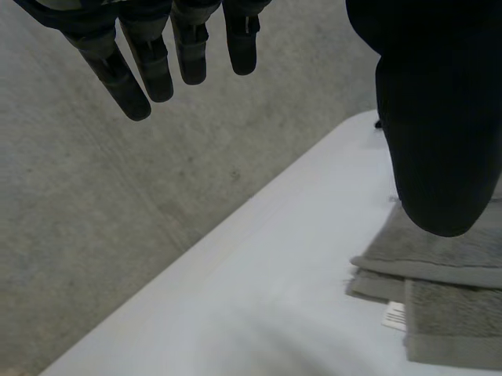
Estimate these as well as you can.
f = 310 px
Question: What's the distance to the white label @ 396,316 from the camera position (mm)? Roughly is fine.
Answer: 291

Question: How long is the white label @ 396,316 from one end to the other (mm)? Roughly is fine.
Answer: 26

